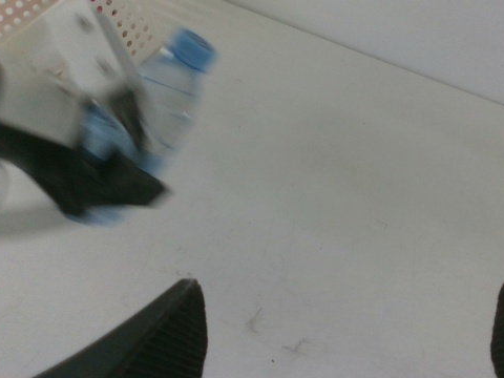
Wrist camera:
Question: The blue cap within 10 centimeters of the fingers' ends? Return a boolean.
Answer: false

